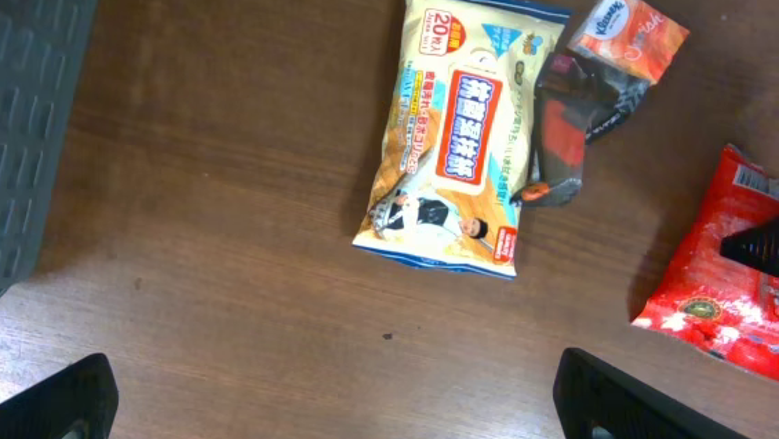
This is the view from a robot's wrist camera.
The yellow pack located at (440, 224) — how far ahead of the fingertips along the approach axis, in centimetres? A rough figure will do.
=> Around 24 cm.
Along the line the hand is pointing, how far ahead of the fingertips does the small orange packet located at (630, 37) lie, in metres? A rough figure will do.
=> Around 0.32 m.
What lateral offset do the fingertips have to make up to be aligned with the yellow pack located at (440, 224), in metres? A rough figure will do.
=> 0.08 m right.
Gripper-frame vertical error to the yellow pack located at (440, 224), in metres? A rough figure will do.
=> 0.09 m down.
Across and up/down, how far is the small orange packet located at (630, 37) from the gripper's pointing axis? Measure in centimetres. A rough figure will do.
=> 24 cm right; 5 cm up.
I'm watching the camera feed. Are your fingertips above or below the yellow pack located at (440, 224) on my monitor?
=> Below.
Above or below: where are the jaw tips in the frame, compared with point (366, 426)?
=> Above.
